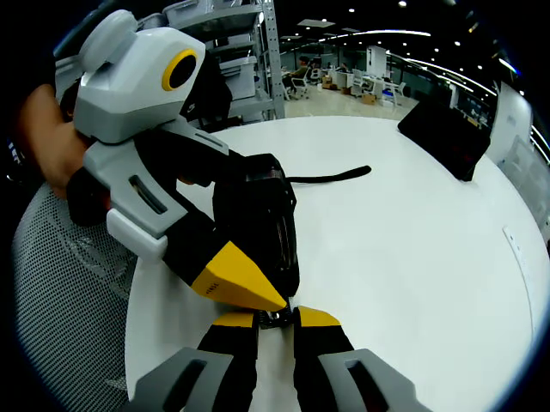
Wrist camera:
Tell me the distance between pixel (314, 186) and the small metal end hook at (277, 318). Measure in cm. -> 16.4 cm
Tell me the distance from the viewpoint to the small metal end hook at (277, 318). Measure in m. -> 0.114 m
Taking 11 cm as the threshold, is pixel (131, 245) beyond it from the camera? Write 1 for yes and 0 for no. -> 0
